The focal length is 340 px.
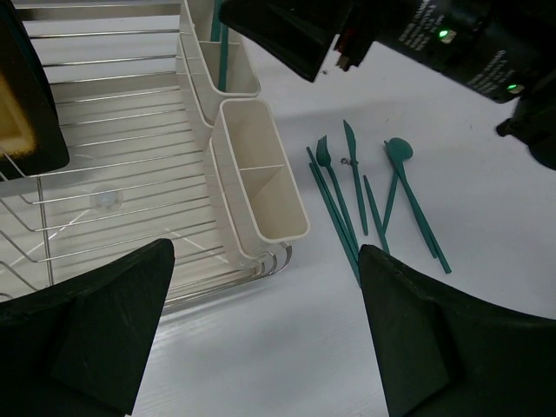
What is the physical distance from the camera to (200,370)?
0.368m

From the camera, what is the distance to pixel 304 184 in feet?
1.578

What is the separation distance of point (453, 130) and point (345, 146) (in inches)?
8.53

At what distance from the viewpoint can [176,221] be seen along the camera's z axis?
1.333 ft

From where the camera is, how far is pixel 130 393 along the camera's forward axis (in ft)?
0.364

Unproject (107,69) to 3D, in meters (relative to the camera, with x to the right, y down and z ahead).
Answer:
(-0.238, -0.197, 0.470)

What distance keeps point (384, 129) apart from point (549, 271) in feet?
1.114

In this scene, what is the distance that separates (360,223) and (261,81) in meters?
0.264

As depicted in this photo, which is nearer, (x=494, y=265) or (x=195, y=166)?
(x=195, y=166)

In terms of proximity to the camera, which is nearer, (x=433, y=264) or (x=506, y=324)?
(x=506, y=324)

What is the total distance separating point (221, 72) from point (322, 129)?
0.225m

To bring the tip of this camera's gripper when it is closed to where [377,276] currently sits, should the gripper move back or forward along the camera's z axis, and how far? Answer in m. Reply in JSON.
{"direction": "back", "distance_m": 0.027}

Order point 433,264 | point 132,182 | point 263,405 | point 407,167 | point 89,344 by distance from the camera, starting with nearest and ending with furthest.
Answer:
1. point 89,344
2. point 263,405
3. point 132,182
4. point 433,264
5. point 407,167

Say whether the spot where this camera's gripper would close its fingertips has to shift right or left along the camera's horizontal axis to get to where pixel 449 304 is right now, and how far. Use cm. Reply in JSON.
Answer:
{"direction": "right", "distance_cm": 4.7}

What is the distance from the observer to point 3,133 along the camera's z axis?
303mm

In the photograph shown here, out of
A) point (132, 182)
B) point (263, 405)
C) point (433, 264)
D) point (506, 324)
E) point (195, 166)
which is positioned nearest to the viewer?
point (506, 324)

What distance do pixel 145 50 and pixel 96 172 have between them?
212 millimetres

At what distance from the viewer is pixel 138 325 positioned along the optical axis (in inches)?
4.54

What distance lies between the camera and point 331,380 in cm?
39.7

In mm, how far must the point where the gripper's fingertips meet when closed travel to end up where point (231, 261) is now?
183

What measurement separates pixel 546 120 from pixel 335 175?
29.9 cm

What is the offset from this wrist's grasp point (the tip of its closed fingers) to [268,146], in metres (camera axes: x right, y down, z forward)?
(-0.002, -0.073, 0.148)

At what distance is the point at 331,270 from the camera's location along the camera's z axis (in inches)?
17.53

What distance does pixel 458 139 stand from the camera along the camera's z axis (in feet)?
1.911

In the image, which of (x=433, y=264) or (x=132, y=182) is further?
(x=433, y=264)

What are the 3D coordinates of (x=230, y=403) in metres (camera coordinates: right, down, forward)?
(-0.051, 0.206, 0.364)

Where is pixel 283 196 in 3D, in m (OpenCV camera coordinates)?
(0.005, -0.012, 0.288)
